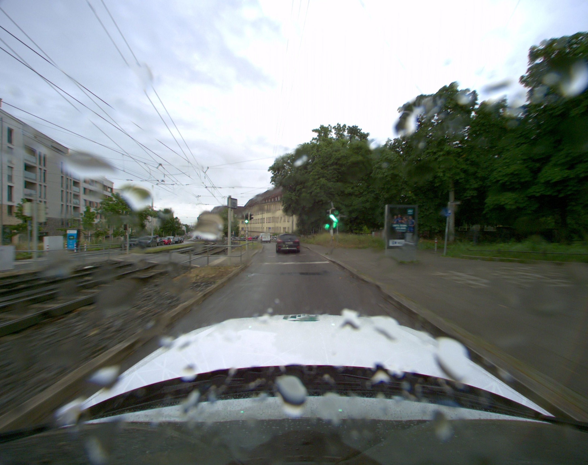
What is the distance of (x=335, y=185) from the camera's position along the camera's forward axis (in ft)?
108

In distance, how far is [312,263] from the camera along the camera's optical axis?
35.4 feet

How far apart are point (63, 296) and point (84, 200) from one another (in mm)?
68950

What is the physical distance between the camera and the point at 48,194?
136ft

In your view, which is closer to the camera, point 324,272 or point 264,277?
point 264,277

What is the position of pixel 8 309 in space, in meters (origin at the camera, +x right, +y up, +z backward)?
(-6.24, -1.67, -4.74)

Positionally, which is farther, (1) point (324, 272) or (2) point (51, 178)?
(2) point (51, 178)

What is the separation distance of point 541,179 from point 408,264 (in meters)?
14.5

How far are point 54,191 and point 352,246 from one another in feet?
193

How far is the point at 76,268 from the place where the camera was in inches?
436

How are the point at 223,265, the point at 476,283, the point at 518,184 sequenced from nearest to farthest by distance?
the point at 476,283
the point at 223,265
the point at 518,184

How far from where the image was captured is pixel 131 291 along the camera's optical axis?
5.88 m

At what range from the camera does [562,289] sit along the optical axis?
16.5 ft

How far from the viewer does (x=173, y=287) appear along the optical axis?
591cm

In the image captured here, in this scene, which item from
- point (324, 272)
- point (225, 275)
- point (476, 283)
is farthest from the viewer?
point (324, 272)

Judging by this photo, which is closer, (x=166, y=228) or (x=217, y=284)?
(x=217, y=284)

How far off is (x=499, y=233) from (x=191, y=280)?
101 feet

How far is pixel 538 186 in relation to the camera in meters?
15.3

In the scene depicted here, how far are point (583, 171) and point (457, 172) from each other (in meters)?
11.2

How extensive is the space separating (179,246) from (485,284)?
31.6 metres

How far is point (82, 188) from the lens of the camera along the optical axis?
53.5 metres

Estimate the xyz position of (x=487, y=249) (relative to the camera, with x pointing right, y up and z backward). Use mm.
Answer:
(9458, -882, -11004)

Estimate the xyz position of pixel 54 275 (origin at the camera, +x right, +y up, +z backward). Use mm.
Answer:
(-9922, -1772, -8962)
